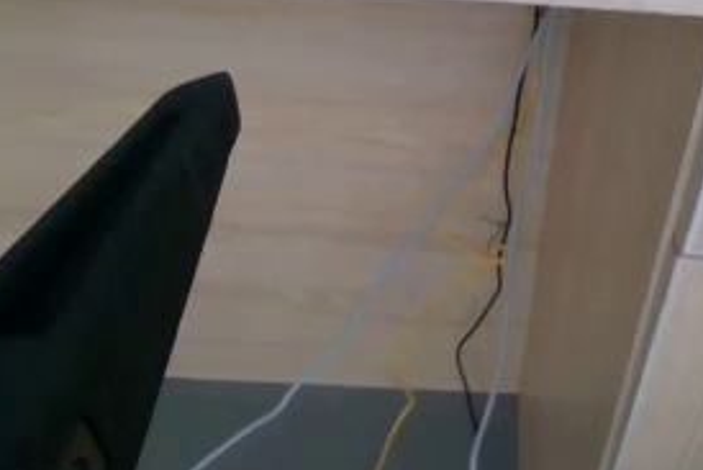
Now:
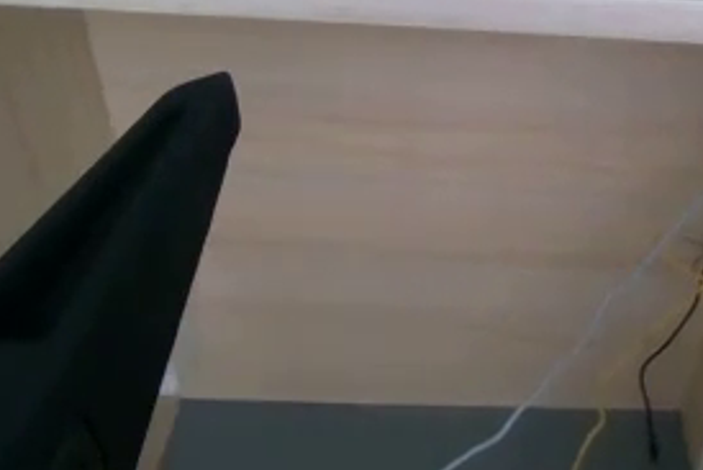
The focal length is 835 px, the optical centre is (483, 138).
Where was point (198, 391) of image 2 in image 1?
hidden
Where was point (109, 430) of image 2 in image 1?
on the gripper
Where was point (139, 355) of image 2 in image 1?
on the gripper
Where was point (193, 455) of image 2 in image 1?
hidden
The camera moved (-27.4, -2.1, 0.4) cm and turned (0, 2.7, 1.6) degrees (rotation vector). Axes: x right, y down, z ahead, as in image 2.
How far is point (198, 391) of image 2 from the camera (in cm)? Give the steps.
Same point in image 1: hidden, so can't triangulate
Depth ≈ 111.6 cm
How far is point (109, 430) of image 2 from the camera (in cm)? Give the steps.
Same point in image 1: it moves with the camera, so can't triangulate
Depth ≈ 8.6 cm
